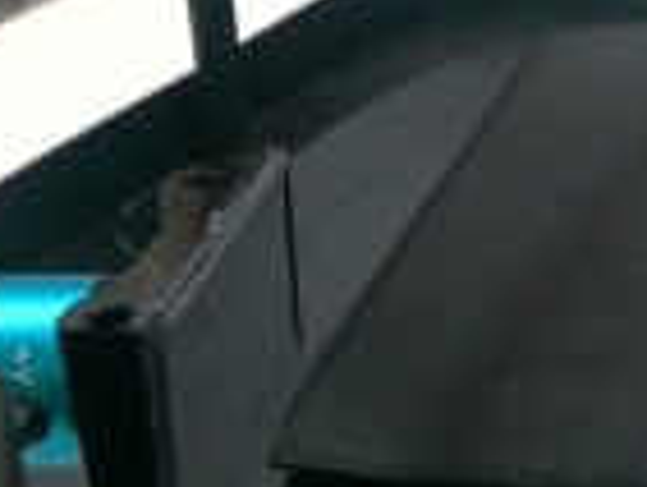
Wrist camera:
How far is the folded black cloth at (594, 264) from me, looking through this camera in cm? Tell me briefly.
Maybe 20.3 centimeters.

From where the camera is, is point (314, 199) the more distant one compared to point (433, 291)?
Yes

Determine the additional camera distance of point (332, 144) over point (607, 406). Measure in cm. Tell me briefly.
Around 13.7 centimeters, I think.

